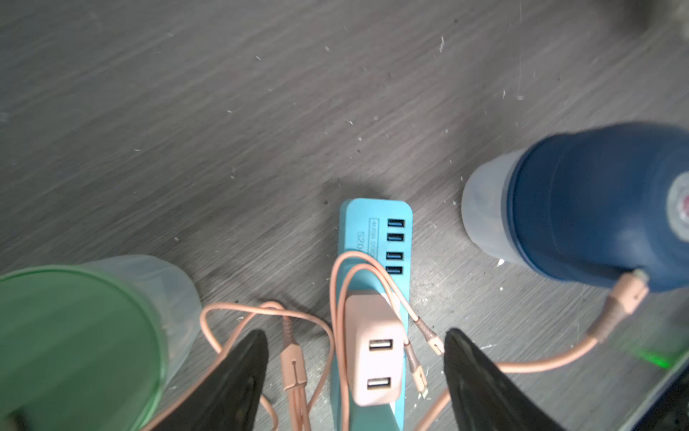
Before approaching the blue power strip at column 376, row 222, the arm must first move 0.018 meters right and 0.006 meters up.
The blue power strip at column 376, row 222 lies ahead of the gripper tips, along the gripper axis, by 0.080 meters.
